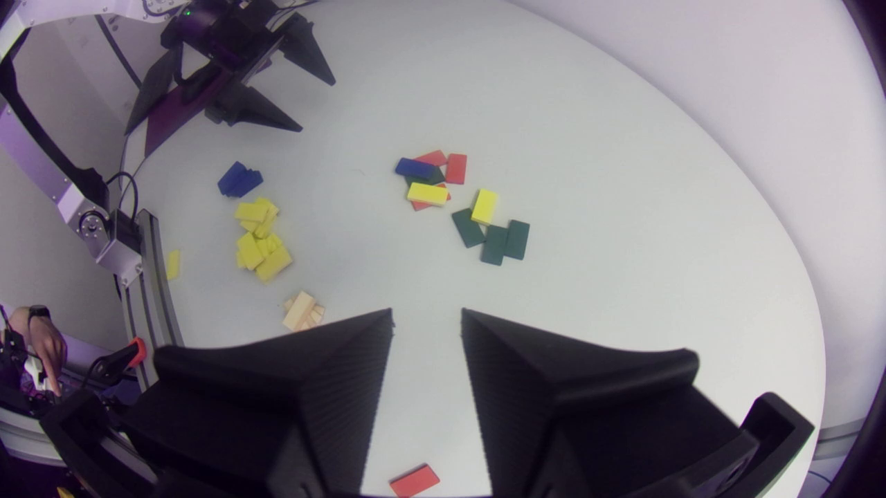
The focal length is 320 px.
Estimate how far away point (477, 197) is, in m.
0.35
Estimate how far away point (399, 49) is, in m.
0.51
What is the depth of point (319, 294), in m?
0.31
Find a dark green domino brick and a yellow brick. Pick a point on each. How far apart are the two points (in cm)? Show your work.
Dark green domino brick: at (468, 227), depth ≈ 33.3 cm
Yellow brick: at (429, 194), depth ≈ 34.5 cm
Offset in the image plane ≈ 5.5 cm
Depth offset = 34.5 - 33.3 = 1.2 cm
Distance = sqrt(offset in the image plane^2 + depth offset^2) = sqrt(5.5^2 + 1.2^2) = 5.6 cm
